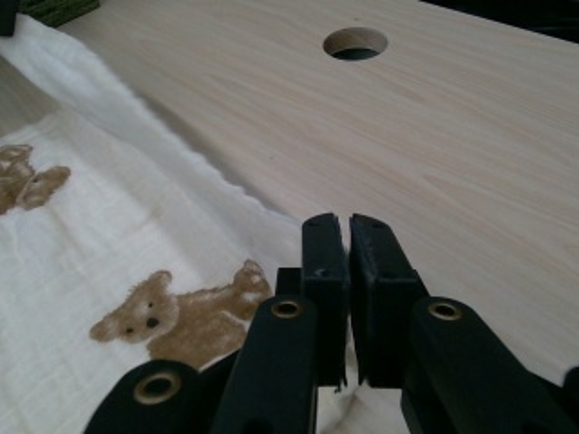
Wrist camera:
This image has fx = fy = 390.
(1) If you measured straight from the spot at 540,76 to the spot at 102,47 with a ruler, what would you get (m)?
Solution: The Euclidean distance from the spot at 540,76 to the spot at 102,47 measures 0.338 metres.
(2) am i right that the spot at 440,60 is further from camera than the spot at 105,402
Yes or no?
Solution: Yes
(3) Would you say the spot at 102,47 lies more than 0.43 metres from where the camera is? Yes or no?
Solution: No
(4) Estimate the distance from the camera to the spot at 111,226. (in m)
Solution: From where the picture was taken, the spot at 111,226 is about 0.217 metres away.
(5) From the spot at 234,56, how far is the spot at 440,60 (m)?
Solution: From the spot at 234,56 to the spot at 440,60 it is 0.151 metres.
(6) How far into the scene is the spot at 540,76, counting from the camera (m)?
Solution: Relative to the camera, the spot at 540,76 sits at a depth of 0.242 metres.
